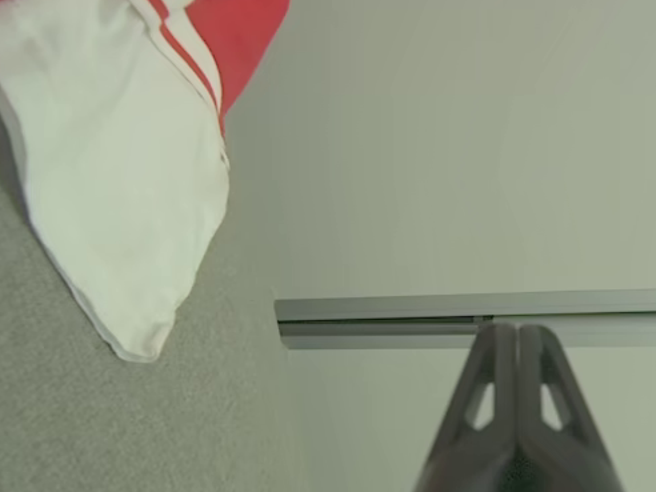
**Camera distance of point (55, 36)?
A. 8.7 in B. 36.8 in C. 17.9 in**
A. 8.7 in

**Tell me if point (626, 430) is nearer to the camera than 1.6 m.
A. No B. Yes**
B. Yes

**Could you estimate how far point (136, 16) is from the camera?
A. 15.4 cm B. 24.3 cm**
B. 24.3 cm

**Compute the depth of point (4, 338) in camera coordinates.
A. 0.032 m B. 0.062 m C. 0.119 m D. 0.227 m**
D. 0.227 m

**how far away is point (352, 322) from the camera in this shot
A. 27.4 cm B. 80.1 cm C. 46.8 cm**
B. 80.1 cm

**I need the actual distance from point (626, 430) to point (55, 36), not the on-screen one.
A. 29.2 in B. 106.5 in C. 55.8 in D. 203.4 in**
A. 29.2 in

